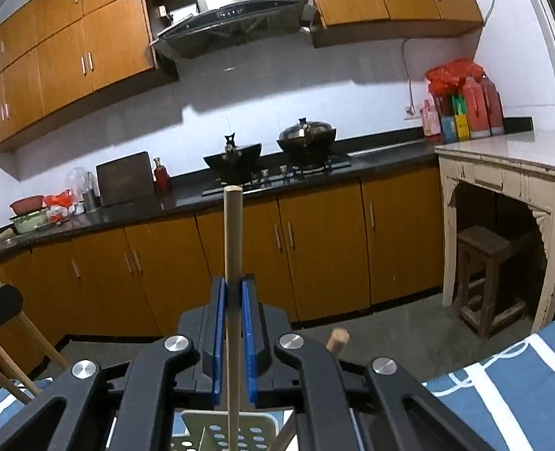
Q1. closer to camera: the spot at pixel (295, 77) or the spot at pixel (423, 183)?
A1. spot at pixel (423, 183)

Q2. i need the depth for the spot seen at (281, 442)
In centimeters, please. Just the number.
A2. 13

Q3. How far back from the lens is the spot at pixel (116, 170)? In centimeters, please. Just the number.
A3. 177

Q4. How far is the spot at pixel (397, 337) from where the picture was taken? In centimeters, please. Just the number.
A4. 127

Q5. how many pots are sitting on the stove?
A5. two

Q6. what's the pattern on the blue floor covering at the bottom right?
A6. white stripes

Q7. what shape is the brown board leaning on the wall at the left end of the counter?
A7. rectangular

